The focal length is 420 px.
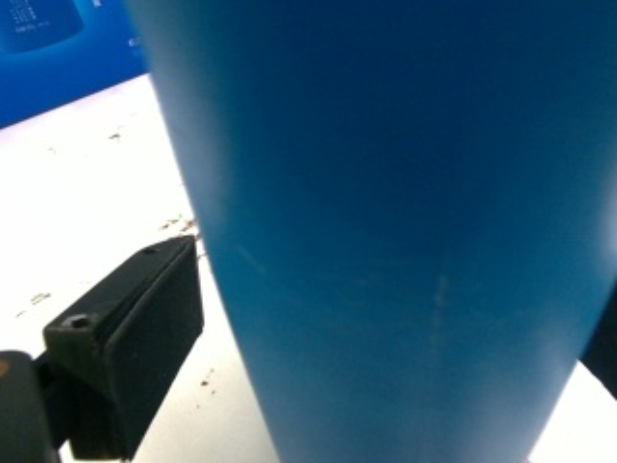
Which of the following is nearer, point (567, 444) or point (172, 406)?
point (567, 444)

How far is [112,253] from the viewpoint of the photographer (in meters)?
0.22

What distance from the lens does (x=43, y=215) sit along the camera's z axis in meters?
0.25

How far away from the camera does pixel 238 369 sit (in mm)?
166

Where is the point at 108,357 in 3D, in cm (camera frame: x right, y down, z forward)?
(-3.0, 1.9, 6.5)

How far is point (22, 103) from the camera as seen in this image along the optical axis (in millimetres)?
334

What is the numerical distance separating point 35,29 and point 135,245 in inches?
8.41

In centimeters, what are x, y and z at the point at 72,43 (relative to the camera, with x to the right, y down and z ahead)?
(-18.4, -14.7, 33.9)

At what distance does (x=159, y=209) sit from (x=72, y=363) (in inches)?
7.38

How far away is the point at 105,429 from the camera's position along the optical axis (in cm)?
6.9

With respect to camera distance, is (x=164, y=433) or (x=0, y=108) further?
(x=0, y=108)

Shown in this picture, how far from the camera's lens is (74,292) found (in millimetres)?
204

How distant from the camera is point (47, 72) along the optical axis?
336 mm

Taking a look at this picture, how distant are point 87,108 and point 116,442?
1.116 ft

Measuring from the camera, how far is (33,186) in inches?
10.72

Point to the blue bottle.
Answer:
[411, 193]

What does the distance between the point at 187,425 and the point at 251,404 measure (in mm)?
23

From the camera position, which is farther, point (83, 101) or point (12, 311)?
point (83, 101)
